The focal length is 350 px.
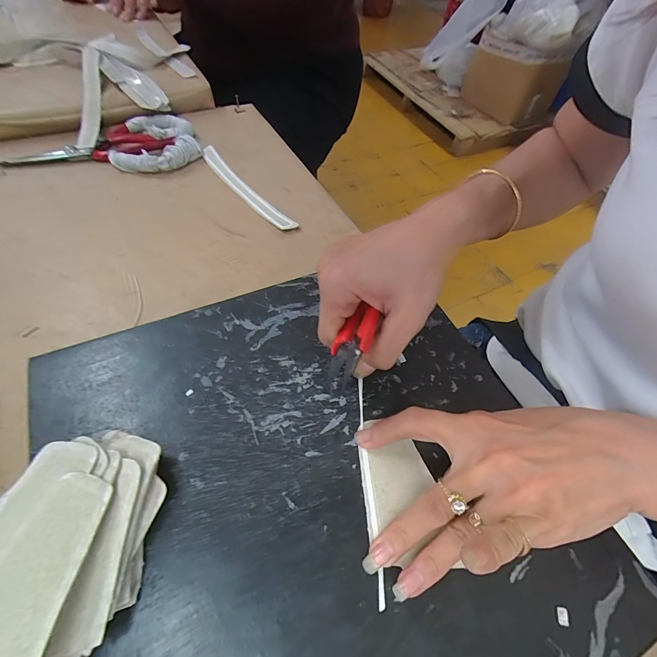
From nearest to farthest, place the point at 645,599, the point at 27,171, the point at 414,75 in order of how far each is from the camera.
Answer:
the point at 645,599 < the point at 27,171 < the point at 414,75

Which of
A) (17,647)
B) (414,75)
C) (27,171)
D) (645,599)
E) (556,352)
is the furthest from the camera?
(414,75)

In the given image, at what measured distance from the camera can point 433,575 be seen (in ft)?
0.60

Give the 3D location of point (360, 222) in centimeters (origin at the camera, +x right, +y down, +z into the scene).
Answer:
(15.4, -51.1, 170.0)

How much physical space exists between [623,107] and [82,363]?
391 mm

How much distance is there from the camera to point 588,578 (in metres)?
0.20

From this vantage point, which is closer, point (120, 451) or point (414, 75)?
point (120, 451)

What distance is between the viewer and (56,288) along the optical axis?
0.31 m

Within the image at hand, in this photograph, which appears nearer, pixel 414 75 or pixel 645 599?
pixel 645 599

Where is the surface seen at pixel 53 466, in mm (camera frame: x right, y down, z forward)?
(-148, 74, 189)

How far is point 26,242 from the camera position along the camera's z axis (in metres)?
0.34

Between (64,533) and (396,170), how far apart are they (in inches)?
74.98

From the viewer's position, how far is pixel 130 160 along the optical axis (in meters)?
0.41

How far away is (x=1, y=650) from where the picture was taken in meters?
0.14

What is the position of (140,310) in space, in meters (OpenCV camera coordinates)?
(-0.164, -0.016, 0.307)

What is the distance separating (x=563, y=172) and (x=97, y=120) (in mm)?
521

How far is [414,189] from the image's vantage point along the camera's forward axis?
1.78 meters

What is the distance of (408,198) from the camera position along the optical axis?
1758mm

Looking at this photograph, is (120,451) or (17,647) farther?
(120,451)

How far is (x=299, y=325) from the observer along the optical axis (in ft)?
0.92

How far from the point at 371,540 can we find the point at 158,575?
0.12 metres

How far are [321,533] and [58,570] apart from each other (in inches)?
4.94

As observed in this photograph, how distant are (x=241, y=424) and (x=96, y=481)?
82mm
